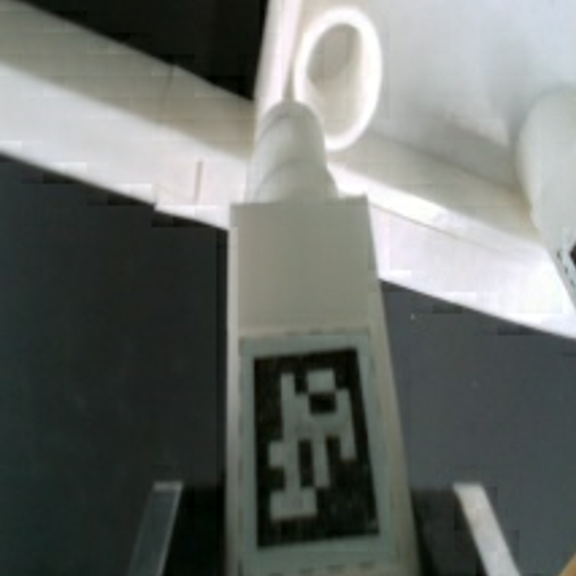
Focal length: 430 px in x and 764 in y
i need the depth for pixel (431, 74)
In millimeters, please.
192 millimetres
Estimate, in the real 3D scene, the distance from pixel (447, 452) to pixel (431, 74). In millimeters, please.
167 millimetres
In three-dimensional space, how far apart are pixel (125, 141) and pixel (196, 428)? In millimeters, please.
135 millimetres
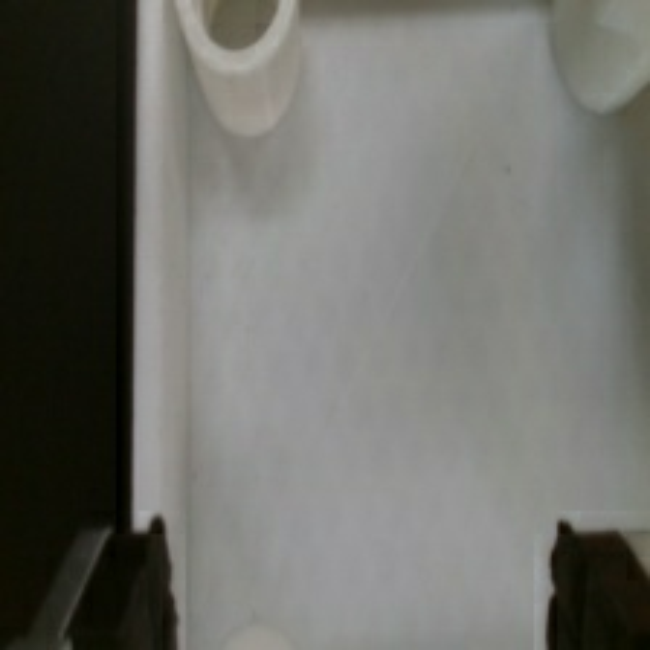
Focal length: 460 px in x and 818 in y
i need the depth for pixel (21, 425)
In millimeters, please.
140 millimetres
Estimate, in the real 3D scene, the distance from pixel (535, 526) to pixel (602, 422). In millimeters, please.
29 millimetres
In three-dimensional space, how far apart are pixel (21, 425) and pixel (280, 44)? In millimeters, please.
102 millimetres
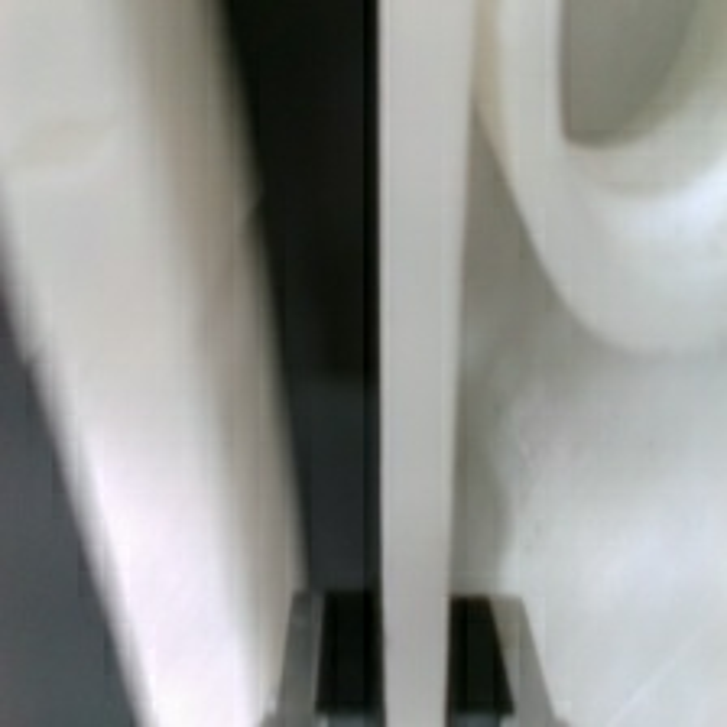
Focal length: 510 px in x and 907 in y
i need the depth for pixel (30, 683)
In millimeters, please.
130 millimetres
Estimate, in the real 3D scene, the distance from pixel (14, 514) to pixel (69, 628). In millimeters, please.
21 millimetres
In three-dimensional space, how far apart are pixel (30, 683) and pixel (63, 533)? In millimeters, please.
33 millimetres
